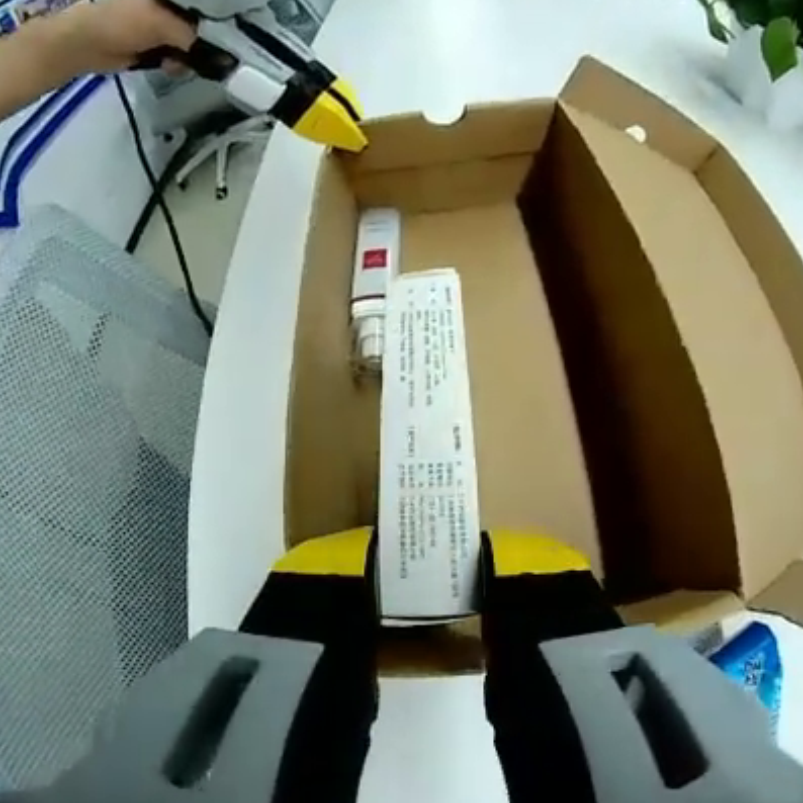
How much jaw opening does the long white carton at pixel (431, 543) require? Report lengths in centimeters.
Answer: approx. 2.7 cm
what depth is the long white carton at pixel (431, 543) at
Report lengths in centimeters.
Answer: approx. 10.5 cm
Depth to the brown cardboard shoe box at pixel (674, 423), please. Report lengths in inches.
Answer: approx. 6.0 in
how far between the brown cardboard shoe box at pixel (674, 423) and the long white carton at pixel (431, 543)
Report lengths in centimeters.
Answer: approx. 11.2 cm
